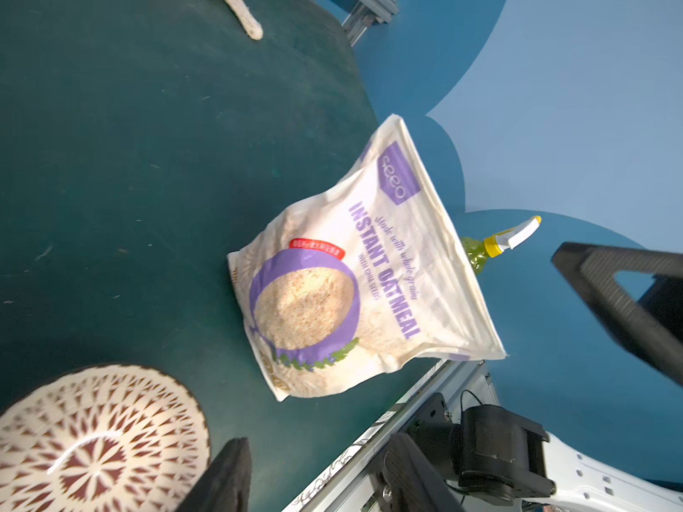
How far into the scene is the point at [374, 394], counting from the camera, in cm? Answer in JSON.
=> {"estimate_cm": 37}
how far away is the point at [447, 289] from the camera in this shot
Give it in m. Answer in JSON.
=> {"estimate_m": 0.18}
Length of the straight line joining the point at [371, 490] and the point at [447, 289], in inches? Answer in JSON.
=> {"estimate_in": 11}
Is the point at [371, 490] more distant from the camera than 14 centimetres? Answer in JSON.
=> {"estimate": true}
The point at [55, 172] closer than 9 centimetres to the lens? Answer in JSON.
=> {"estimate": false}
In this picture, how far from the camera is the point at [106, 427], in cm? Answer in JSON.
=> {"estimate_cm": 17}
